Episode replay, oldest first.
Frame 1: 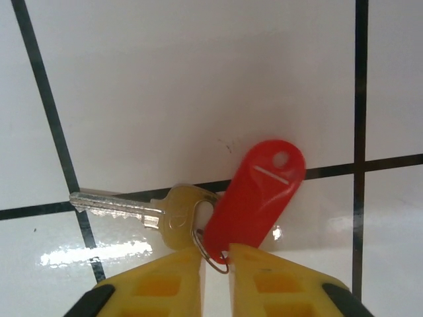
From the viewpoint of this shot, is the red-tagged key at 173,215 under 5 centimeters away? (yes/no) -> No.
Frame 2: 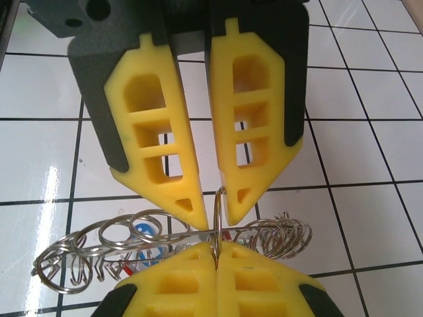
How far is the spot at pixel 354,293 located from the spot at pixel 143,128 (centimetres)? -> 30 centimeters.
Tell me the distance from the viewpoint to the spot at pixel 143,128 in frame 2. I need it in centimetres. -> 8 centimeters.
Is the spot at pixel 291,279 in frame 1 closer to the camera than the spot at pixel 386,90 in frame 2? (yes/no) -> Yes.
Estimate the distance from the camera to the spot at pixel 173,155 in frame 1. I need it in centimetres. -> 9 centimeters.
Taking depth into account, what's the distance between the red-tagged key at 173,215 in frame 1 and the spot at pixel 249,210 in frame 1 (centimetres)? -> 3 centimeters.
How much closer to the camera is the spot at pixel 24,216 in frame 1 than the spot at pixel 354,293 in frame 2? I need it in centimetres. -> 19 centimeters.
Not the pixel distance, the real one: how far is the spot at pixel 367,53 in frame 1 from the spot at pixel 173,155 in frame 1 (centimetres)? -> 7 centimeters.
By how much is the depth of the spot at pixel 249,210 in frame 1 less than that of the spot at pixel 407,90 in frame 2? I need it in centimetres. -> 34 centimeters.
